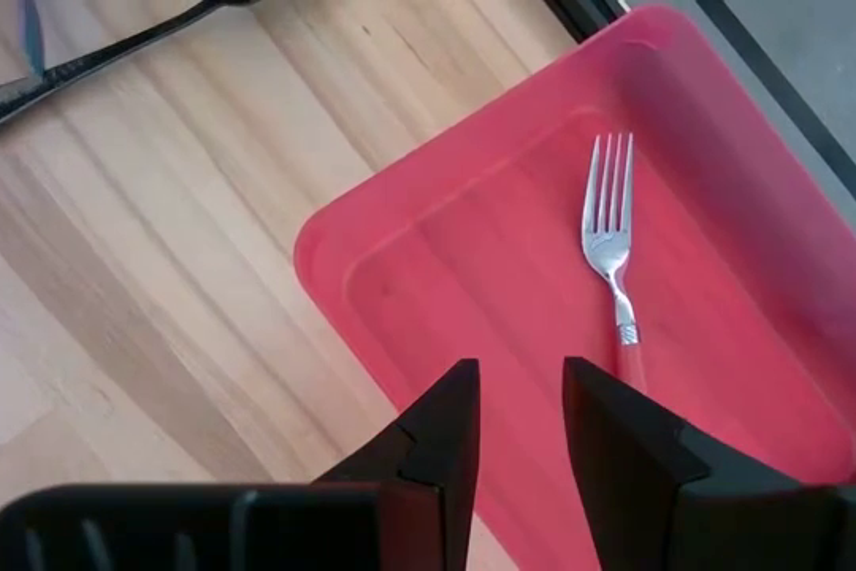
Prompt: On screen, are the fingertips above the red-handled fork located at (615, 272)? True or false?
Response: False.

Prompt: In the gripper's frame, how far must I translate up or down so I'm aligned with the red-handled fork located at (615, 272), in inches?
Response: The up/down offset of the red-handled fork located at (615, 272) from the tool axis, in the tool frame, is 1.0 in down.

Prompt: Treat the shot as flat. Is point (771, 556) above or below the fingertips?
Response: Point (771, 556) appears below the fingertips in the shot.

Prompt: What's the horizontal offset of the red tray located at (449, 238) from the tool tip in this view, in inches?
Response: Measured left/right from the fingertips, the red tray located at (449, 238) sits 1.0 in to the left.

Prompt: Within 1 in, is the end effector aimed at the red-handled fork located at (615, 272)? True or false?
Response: False

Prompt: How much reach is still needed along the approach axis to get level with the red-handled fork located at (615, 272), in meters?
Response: Measured along the approach axis, the fingertips are short of the red-handled fork located at (615, 272) by 0.141 m.

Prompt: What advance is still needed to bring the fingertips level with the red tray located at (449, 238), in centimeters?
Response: The red tray located at (449, 238) lies ahead of the gripper tips, along the gripper axis, by 14.0 cm.

